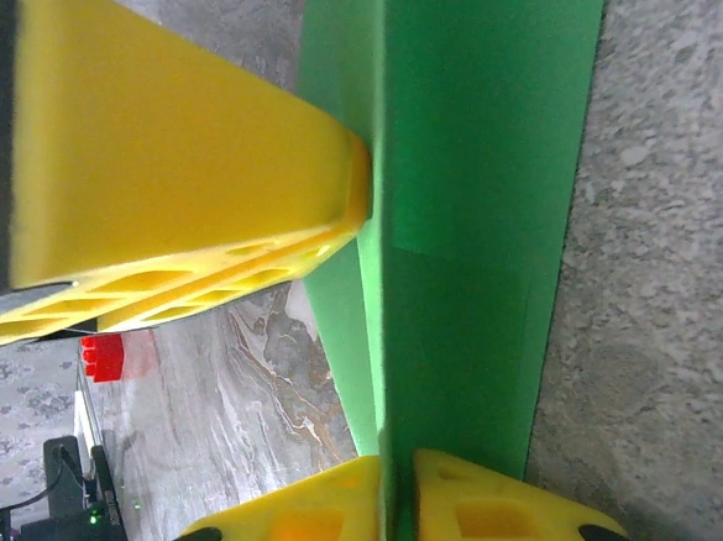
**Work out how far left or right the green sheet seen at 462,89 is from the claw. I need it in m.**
0.011 m right

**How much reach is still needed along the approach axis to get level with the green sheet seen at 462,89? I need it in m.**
0.025 m

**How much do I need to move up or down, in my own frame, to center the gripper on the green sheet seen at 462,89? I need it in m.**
0.068 m up

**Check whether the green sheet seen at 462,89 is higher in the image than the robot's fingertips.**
yes

